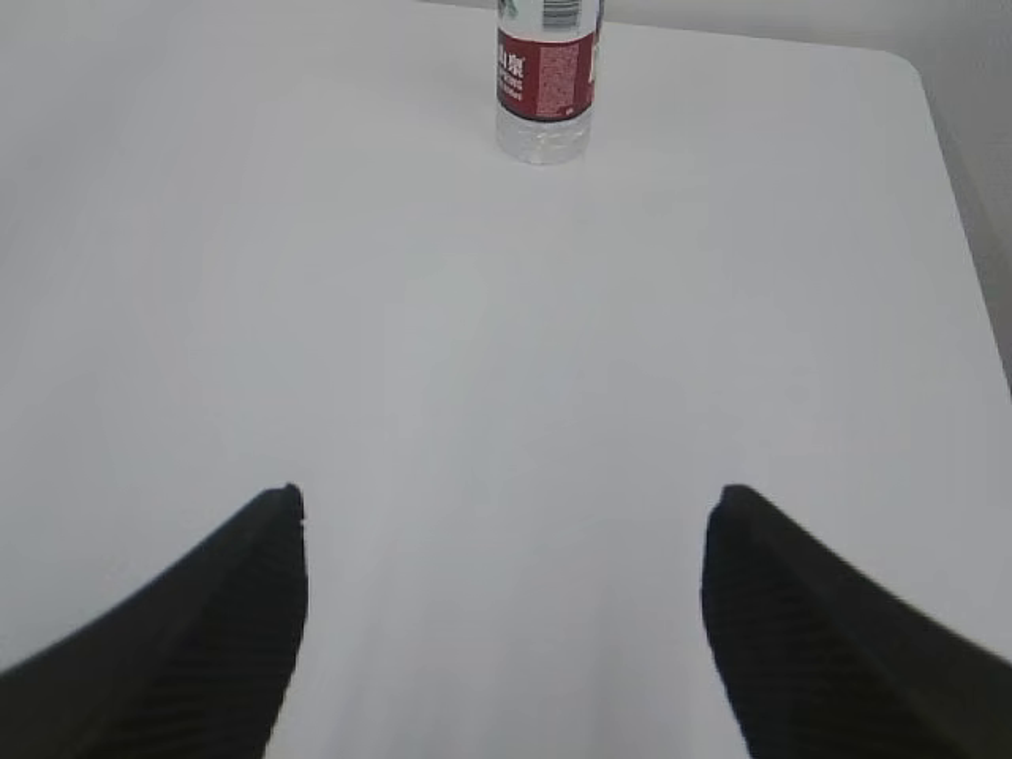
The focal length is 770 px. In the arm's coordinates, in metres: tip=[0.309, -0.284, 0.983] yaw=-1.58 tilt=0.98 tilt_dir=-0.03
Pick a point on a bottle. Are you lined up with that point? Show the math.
Bottle: at (549, 38)
Going straight down, the gripper lands at: (473, 708)
Offset right in the picture ≈ 0.040 m
Offset up in the picture ≈ 0.341 m
Picture right, in the arm's axes = (cos(yaw), sin(yaw)) = (cos(-1.58), sin(-1.58)) = (-0.009, -1.000)
Picture up, in the arm's axes = (-sin(yaw), cos(yaw)) = (1.000, -0.009)
Move = offset right × picture right + offset up × picture up = 0.040 × (-0.009, -1.000) + 0.341 × (1.000, -0.009) = (0.341, -0.043) m
Goal = tip + move = (0.309, -0.284) + (0.341, -0.043) = (0.650, -0.327) m
Length of the move = √(0.341² + (-0.043)²) = 0.344 m
Lined up (within 0.02 m)? 0.344 ≥ 0.02, so no
